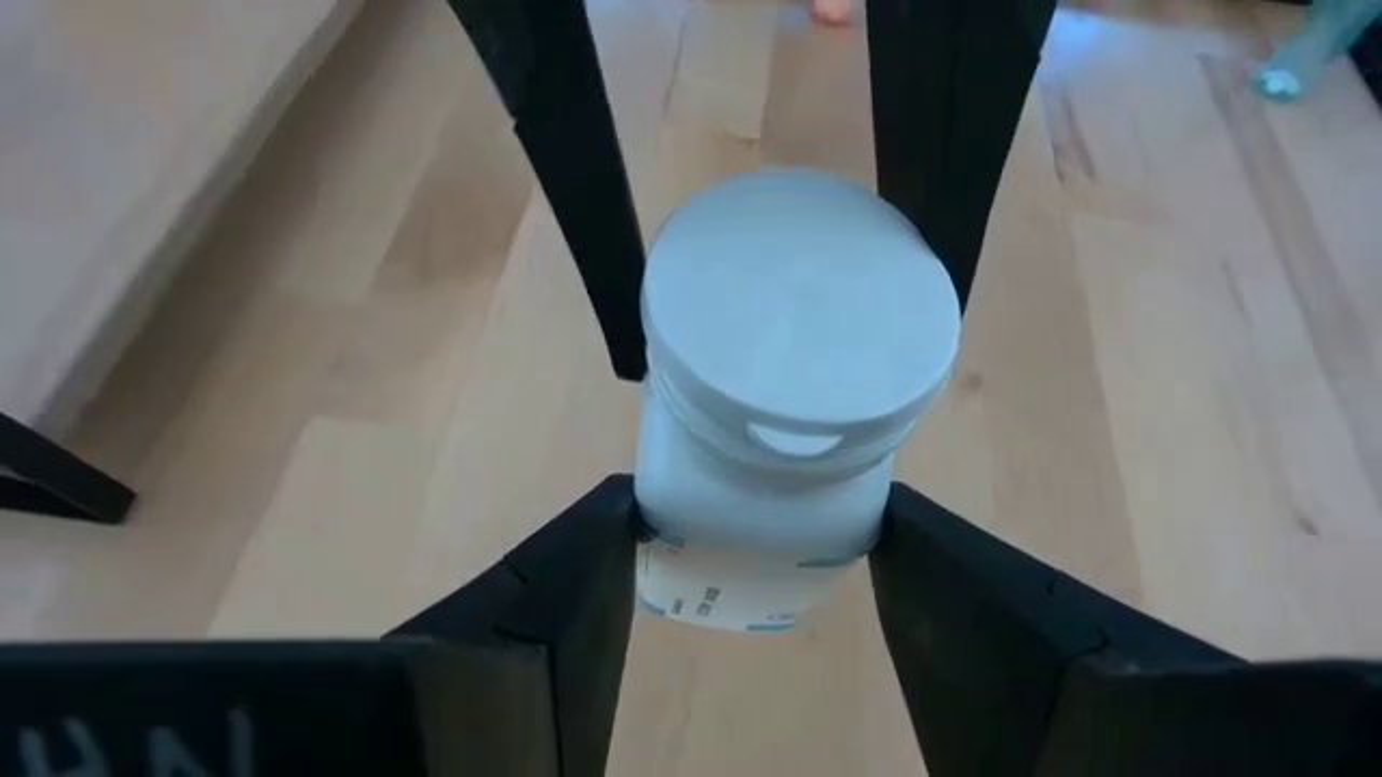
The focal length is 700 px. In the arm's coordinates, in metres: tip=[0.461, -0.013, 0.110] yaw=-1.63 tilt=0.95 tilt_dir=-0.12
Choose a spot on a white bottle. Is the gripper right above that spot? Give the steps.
White bottle: pixel (800, 290)
Going straight down, the gripper lands at: (762, 516)
Error right in the picture ≈ -0.002 m
Error up in the picture ≈ 0.012 m
Picture right, in the arm's axes = (cos(yaw), sin(yaw)) = (cos(-1.63), sin(-1.63)) = (-0.059, -0.998)
Picture up, in the arm's axes = (-sin(yaw), cos(yaw)) = (0.998, -0.059)
Move = error right · picture right + error up · picture up = -0.002 · (-0.059, -0.998) + 0.012 · (0.998, -0.059) = (0.012, 0.001) m
Goal = tip + move = (0.461, -0.013) + (0.012, 0.001) = (0.473, -0.012) m
Distance to move = √(0.012² + 0.001²) = 0.012 m
Lined up (within 0.02 m)? 0.012 < 0.02, so yes
